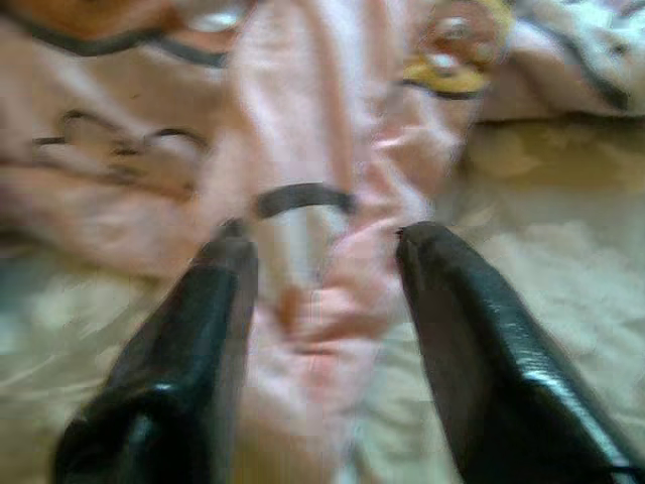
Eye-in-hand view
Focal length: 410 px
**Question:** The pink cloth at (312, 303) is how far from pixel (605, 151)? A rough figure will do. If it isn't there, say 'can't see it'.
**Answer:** 0.23 m

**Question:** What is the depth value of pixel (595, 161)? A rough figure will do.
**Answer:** 0.26 m

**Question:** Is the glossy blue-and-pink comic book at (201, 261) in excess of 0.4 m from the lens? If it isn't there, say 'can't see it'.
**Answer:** can't see it

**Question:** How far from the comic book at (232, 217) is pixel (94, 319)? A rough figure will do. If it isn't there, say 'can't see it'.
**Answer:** can't see it

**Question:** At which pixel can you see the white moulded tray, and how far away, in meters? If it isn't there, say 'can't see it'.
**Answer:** can't see it

